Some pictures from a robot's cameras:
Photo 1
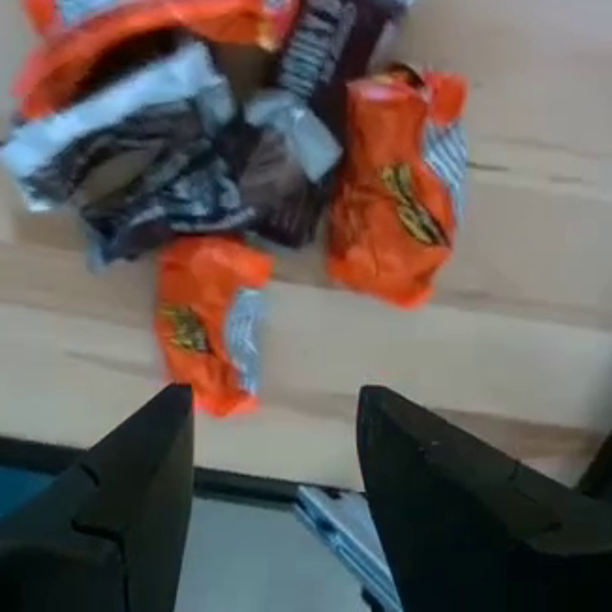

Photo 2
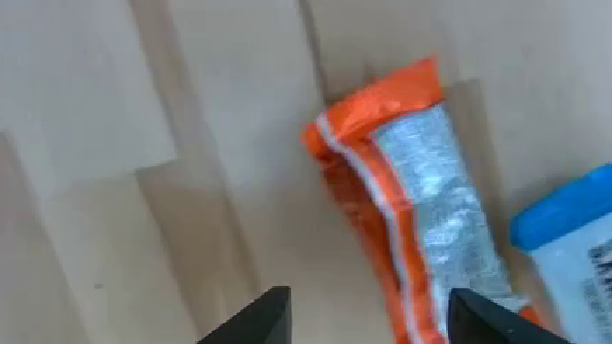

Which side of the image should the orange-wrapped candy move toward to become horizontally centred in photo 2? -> left
